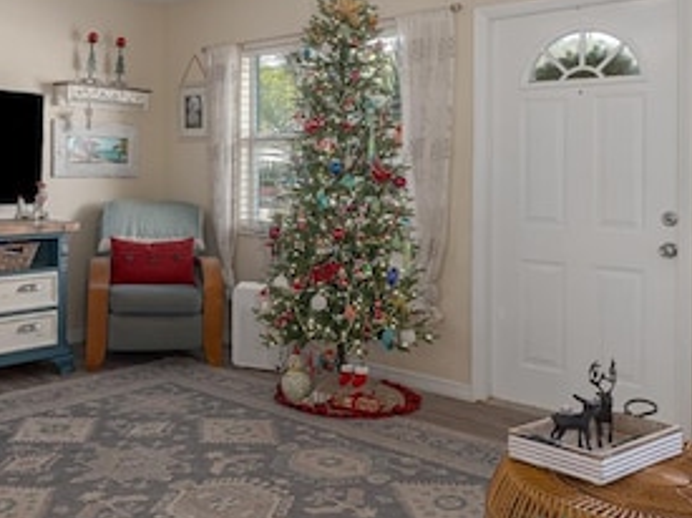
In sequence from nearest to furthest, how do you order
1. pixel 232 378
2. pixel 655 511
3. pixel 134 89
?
pixel 655 511, pixel 232 378, pixel 134 89

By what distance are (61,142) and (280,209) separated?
1596mm

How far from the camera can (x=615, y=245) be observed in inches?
168

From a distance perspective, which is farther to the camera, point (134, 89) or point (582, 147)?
point (134, 89)

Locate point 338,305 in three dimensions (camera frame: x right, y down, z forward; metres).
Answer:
(-0.06, 0.24, 4.44)

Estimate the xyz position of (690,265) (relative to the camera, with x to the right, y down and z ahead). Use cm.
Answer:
(152, 1, 404)

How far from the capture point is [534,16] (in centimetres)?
442

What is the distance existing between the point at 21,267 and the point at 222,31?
2232 mm

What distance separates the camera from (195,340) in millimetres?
5195

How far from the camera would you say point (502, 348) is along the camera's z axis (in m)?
4.71

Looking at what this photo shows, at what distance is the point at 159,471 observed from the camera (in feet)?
11.1

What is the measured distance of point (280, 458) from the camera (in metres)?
3.61

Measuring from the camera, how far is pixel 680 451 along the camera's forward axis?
246 cm

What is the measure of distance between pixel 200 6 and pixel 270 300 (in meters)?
2.53

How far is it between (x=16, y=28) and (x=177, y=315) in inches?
85.8

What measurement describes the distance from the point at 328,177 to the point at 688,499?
2619 millimetres

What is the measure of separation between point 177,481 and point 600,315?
2268 millimetres

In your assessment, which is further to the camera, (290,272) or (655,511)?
(290,272)

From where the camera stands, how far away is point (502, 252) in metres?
4.66

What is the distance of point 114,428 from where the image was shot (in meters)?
3.87

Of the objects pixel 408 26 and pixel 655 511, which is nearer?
pixel 655 511

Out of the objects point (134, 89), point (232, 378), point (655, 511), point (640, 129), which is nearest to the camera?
point (655, 511)

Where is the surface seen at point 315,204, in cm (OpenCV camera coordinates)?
(-17, -29, 442)
